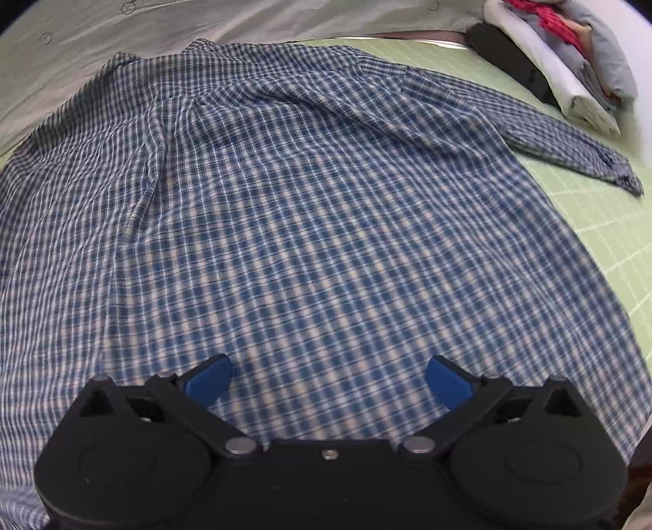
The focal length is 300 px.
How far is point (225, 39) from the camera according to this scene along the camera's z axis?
1.239 ft

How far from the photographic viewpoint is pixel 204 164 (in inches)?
8.65

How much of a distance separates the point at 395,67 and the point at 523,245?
27.4cm

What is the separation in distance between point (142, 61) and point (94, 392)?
1.488ft

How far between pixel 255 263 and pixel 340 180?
0.286 ft

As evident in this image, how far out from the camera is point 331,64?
31.6cm

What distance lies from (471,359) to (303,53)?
40.6cm

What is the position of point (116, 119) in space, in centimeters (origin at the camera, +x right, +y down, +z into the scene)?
(-28.9, -22.0, 27.9)

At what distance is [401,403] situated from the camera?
139 millimetres

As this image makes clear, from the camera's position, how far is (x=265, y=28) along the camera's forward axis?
0.388m

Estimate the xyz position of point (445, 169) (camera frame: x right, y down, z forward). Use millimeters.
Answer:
(92, -97, 230)

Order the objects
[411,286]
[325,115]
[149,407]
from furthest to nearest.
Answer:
[325,115], [411,286], [149,407]

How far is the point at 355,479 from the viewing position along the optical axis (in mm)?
48

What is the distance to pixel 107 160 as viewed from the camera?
0.760 feet

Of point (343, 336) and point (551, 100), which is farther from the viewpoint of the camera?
point (551, 100)

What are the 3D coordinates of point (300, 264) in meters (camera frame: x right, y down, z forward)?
(-0.020, -0.013, 0.177)

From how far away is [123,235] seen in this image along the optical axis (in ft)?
0.578

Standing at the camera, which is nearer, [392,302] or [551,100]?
[392,302]

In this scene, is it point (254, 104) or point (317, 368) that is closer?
point (317, 368)

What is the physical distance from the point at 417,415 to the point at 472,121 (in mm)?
253

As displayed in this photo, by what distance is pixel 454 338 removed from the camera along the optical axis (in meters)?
0.157

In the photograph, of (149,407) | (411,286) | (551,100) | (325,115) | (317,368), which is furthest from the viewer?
(551,100)

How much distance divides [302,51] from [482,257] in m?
0.354
